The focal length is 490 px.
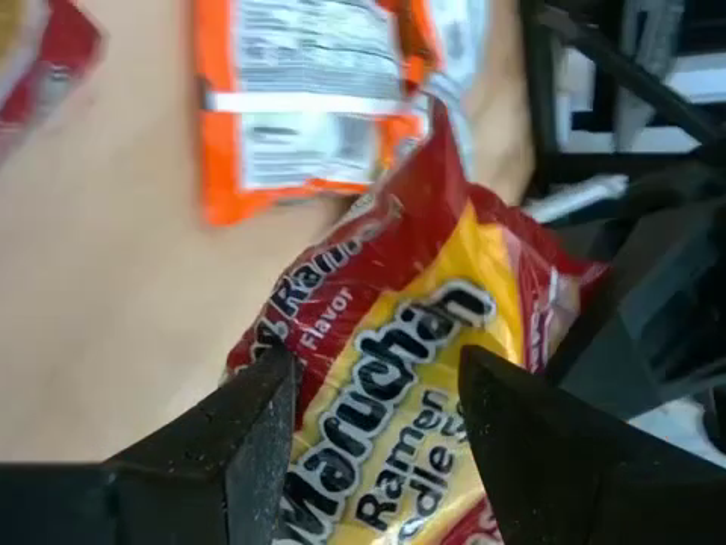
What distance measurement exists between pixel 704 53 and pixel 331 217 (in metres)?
3.67

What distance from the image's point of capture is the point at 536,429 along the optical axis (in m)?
0.07

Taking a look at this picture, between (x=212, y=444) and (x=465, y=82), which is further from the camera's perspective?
(x=465, y=82)

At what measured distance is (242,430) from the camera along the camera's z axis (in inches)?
2.59

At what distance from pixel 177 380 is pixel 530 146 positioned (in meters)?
0.63

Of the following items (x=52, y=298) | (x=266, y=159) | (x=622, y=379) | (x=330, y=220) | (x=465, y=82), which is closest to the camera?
(x=622, y=379)

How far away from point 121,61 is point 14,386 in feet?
0.41

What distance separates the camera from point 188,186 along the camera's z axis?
0.21m

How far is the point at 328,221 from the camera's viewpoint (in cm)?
31.1

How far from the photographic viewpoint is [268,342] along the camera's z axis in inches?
4.12

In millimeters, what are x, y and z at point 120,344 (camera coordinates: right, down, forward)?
(-100, 29, 194)

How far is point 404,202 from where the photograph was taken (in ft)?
0.37

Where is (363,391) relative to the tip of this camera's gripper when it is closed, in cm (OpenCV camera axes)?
(-0.3, 0.6, -0.2)

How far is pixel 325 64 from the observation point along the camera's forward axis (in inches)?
9.27

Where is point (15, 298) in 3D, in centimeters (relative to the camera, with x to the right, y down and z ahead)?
(-11.8, 0.9, 15.7)

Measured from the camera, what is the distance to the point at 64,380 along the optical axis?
17.5cm

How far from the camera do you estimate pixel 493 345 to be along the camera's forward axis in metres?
0.11

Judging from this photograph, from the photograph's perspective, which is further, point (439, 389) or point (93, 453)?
point (93, 453)

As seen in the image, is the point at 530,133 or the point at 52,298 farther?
the point at 530,133

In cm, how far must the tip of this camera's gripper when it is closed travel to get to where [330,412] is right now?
1.5

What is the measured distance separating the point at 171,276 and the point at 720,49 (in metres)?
3.83

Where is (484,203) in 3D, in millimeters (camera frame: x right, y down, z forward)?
(29, -16, 119)

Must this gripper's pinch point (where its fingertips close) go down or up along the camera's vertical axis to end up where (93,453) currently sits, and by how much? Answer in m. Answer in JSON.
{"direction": "down", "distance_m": 0.053}

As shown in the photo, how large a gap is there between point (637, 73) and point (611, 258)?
0.52 metres

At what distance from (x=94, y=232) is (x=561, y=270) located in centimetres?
16.1

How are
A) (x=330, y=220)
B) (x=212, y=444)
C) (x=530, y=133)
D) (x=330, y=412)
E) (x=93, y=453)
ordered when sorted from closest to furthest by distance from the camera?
(x=212, y=444), (x=330, y=412), (x=93, y=453), (x=330, y=220), (x=530, y=133)

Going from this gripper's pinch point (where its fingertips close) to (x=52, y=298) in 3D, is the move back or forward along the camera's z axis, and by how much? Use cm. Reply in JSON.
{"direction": "forward", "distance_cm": 5.8}
